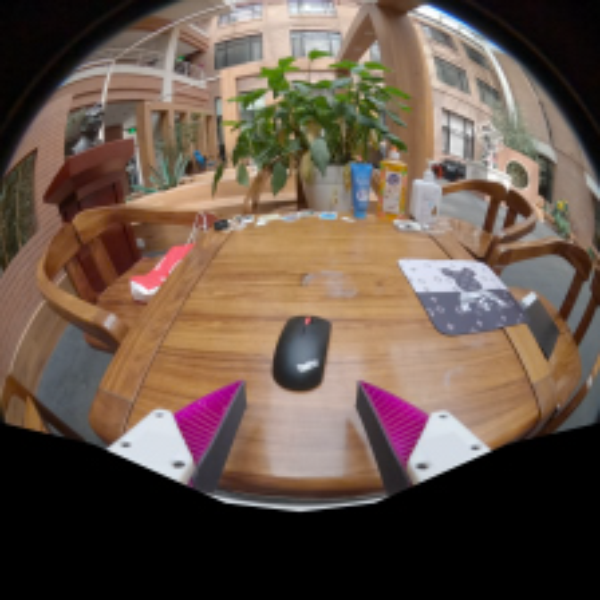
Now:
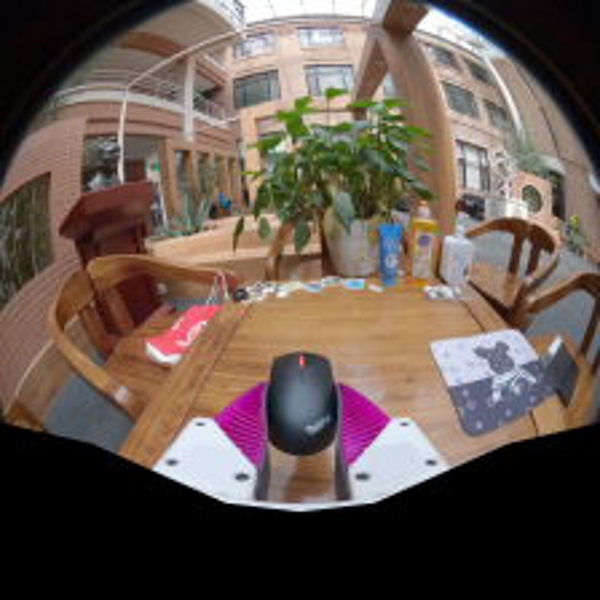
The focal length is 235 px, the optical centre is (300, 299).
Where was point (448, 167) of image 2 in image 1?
[428, 128]
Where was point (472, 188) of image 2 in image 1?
[455, 155]
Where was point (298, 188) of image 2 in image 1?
[277, 137]
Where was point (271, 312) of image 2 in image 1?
[251, 236]
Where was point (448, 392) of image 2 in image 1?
[416, 296]
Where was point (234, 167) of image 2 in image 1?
[211, 124]
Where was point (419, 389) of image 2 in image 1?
[388, 291]
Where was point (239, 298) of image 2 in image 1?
[221, 227]
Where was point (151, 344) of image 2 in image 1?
[135, 281]
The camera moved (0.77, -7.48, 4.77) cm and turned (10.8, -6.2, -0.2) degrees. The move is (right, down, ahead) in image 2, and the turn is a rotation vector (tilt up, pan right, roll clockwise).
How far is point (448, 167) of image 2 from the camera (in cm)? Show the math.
Match in image 1: (428, 128)
Lens distortion: too large to triangulate
Estimated depth: about 120.3 cm
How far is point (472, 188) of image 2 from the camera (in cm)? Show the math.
Match in image 1: (455, 155)
Lens distortion: too large to triangulate
Estimated depth: about 485.7 cm
